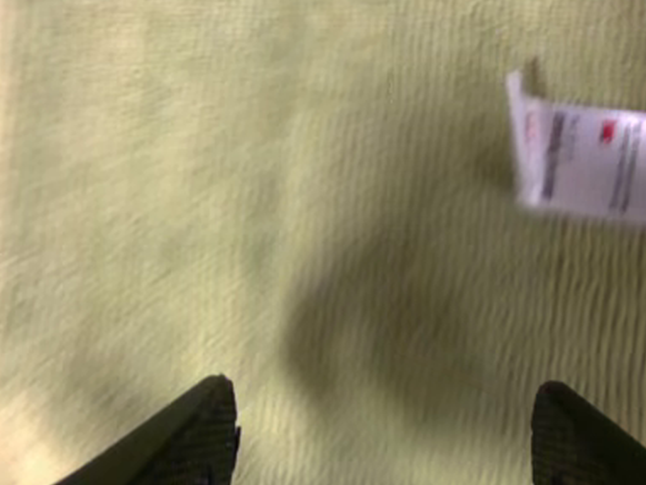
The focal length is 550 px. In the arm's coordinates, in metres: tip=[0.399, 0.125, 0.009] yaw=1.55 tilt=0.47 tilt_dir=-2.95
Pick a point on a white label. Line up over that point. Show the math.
White label: at (589, 166)
Going straight down, the gripper lands at: (393, 389)
Offset right in the picture ≈ 0.040 m
Offset up in the picture ≈ 0.047 m
Picture right, in the arm's axes = (cos(yaw), sin(yaw)) = (cos(1.55), sin(1.55)) = (0.021, 1.000)
Picture up, in the arm's axes = (-sin(yaw), cos(yaw)) = (-1.000, 0.021)
Move = offset right * picture right + offset up * picture up = 0.040 * (0.021, 1.000) + 0.047 * (-1.000, 0.021) = (-0.046, 0.041) m
Goal = tip + move = (0.399, 0.125) + (-0.046, 0.041) = (0.353, 0.166) m
Length of the move = sqrt((-0.046)^2 + 0.041^2) = 0.062 m
Lined up before moving (within 0.02 m)? 0.062 >= 0.02, so no
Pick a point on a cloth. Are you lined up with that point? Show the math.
Cloth: at (269, 141)
Going straight down, the gripper lands at: (393, 389)
Offset right in the picture ≈ -0.027 m
Offset up in the picture ≈ 0.053 m
Picture right, in the arm's axes = (cos(yaw), sin(yaw)) = (cos(1.55), sin(1.55)) = (0.021, 1.000)
Picture up, in the arm's axes = (-sin(yaw), cos(yaw)) = (-1.000, 0.021)
Move = offset right * picture right + offset up * picture up = -0.027 * (0.021, 1.000) + 0.053 * (-1.000, 0.021) = (-0.054, -0.026) m
Goal = tip + move = (0.399, 0.125) + (-0.054, -0.026) = (0.345, 0.099) m
Length of the move = sqrt((-0.054)^2 + (-0.026)^2) = 0.060 m
Lined up (within 0.02 m)? 0.060 >= 0.02, so no
